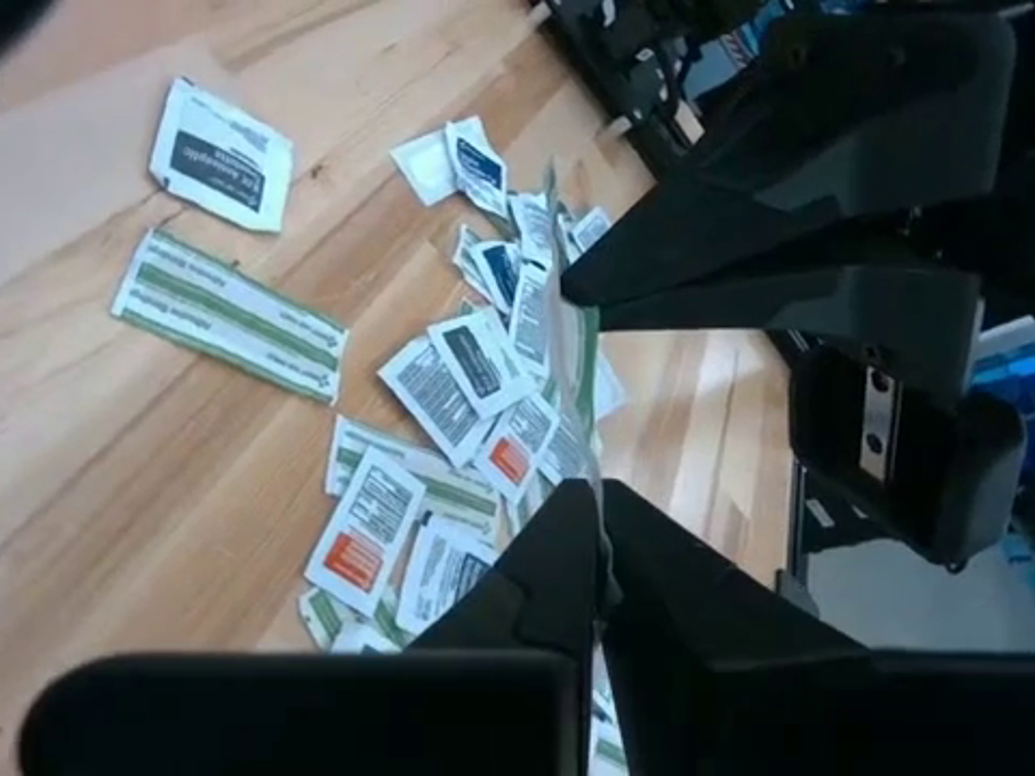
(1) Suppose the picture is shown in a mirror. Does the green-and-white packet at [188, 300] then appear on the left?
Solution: no
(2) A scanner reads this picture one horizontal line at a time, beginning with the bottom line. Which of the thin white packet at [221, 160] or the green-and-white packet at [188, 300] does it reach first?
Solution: the green-and-white packet
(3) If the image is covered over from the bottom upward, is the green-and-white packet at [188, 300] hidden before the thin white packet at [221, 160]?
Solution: yes
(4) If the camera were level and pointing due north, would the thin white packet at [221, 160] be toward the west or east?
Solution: west
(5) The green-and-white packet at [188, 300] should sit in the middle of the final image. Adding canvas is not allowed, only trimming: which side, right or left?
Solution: right
